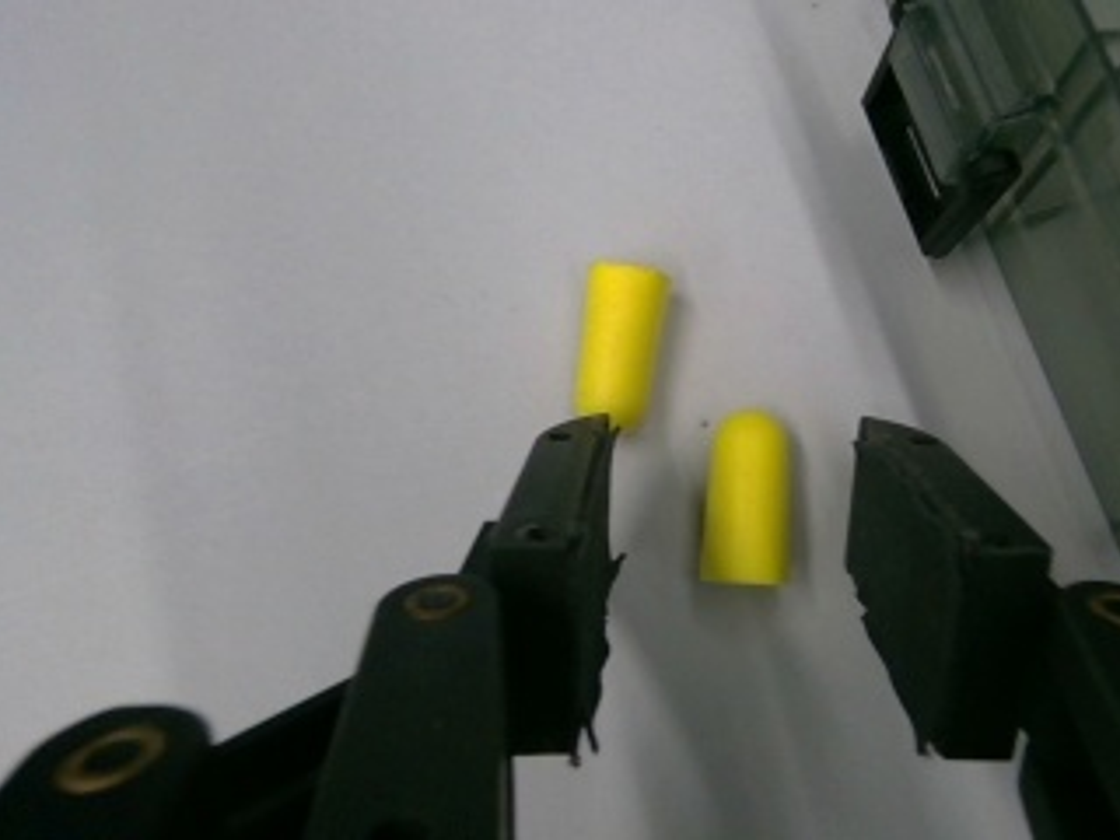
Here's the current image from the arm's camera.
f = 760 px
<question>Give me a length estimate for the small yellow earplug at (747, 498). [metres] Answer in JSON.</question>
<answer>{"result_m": 0.023}</answer>
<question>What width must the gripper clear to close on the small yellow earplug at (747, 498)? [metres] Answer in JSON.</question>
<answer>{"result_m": 0.011}</answer>
